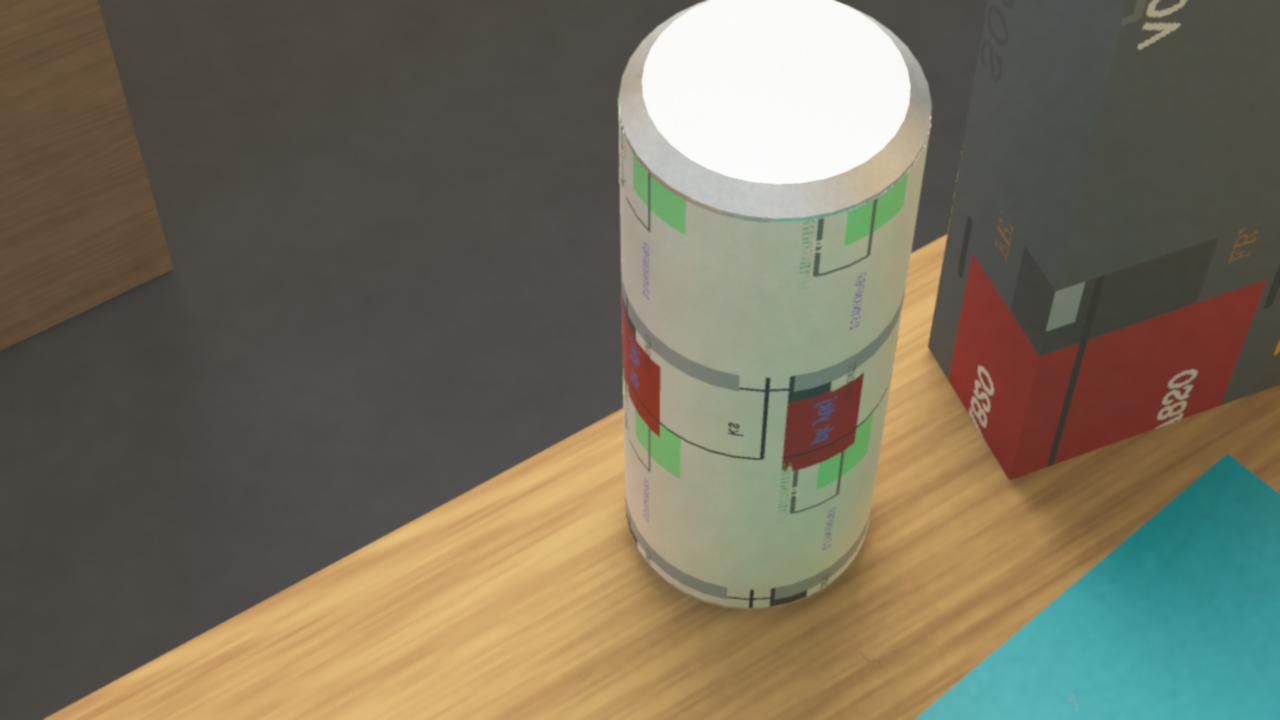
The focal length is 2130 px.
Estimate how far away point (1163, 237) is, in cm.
41.5
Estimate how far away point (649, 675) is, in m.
0.44
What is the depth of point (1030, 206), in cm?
41.4
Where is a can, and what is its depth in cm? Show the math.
Location: (762, 288)
Edges: (622, 305), (902, 305)
Size in pixels = 902 - 622 = 280 px
True size ~ 5.1 cm
Depth = focal length * true size / size in pixels = 2130 * 5.1 / 280 = 38.8 cm
